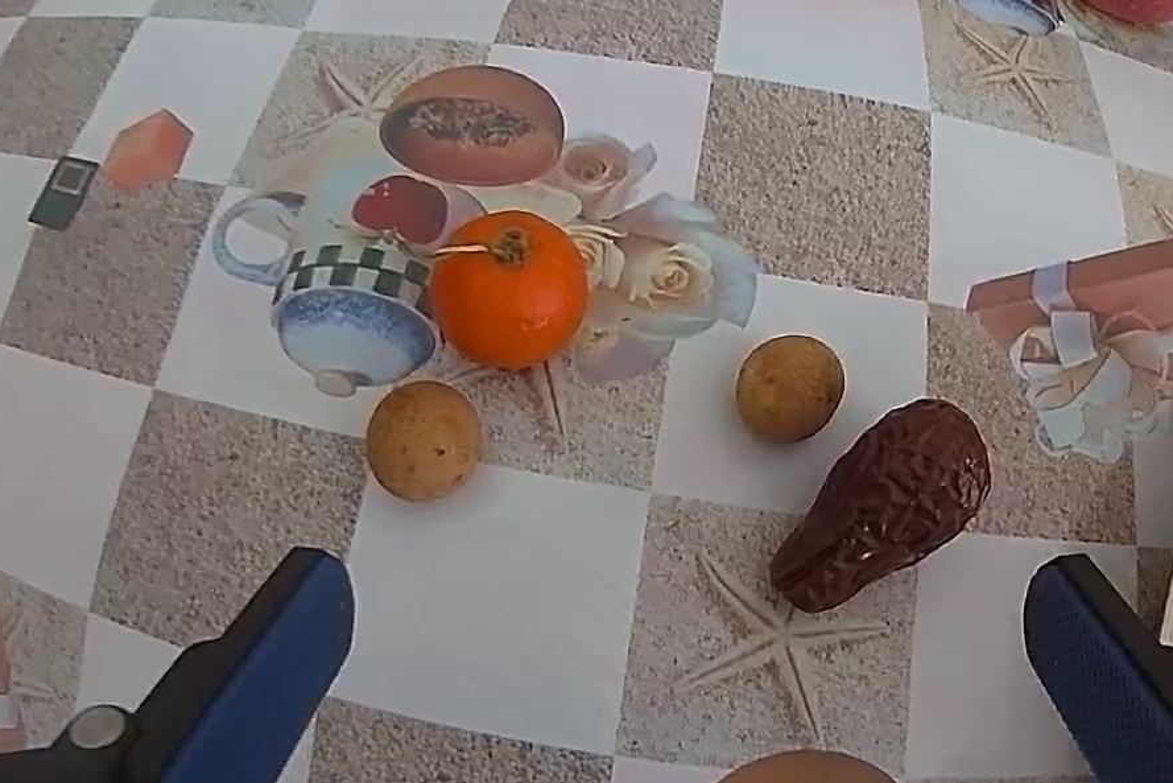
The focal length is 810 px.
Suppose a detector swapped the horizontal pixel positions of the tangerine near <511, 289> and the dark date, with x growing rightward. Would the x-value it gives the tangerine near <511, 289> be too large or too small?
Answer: too large
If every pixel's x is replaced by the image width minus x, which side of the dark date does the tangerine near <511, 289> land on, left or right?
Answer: right
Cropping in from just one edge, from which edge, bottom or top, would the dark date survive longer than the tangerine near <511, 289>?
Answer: top
